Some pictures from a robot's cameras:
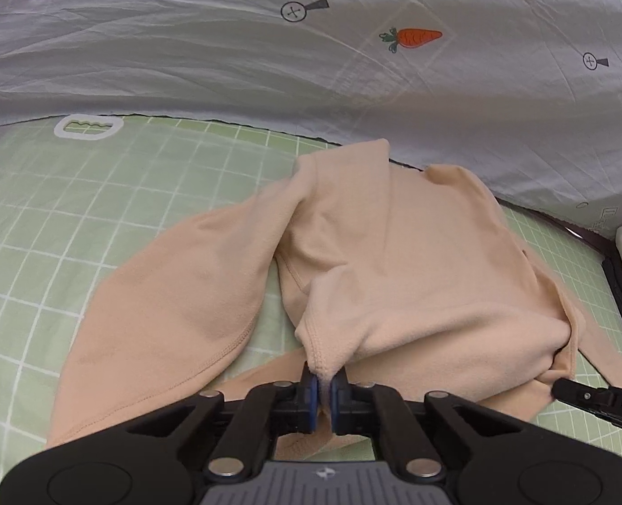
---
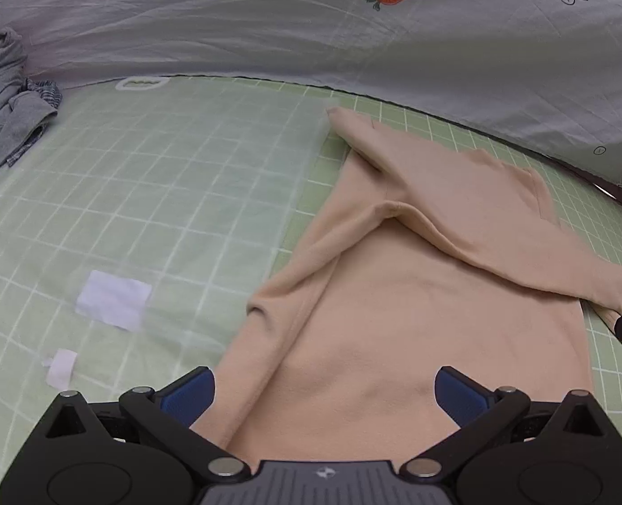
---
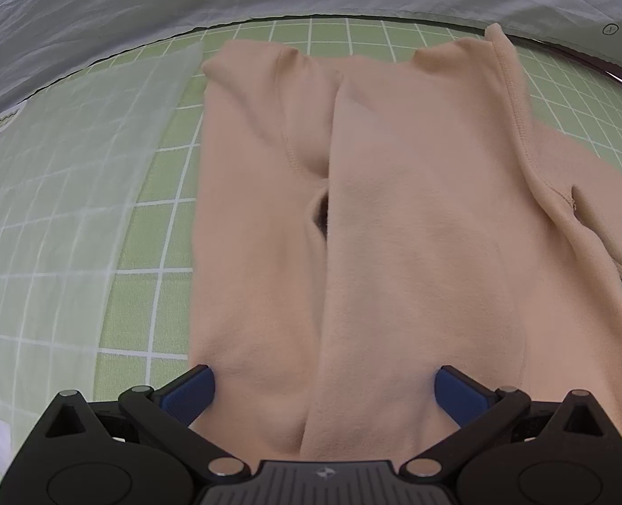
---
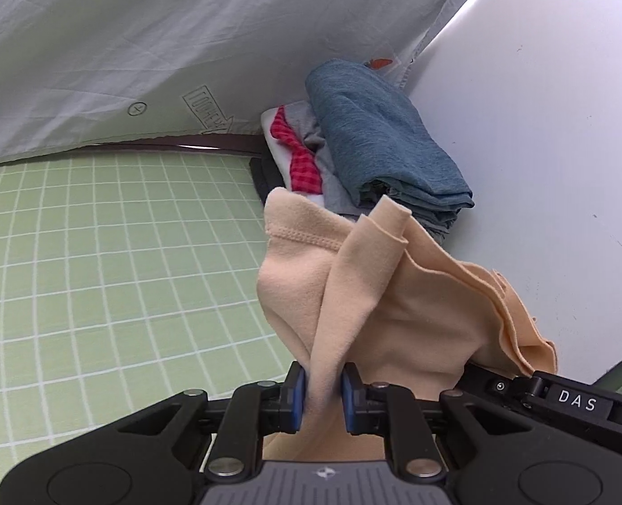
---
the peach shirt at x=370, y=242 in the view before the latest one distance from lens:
14.3 cm.
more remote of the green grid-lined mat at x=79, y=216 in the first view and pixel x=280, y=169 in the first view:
Pixel x=280, y=169 in the first view.
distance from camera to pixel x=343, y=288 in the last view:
12.5 cm.
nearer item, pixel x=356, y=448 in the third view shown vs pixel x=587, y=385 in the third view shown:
Pixel x=356, y=448 in the third view shown.
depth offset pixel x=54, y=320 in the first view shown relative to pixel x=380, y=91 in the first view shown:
-20.1 cm.
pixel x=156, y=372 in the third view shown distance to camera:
15.4 cm.
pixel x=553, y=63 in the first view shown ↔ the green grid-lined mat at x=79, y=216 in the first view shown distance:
59.1 cm.
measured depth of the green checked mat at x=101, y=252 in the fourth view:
32.3 cm.
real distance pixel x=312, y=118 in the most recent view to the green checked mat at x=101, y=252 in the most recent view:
34.1 cm.
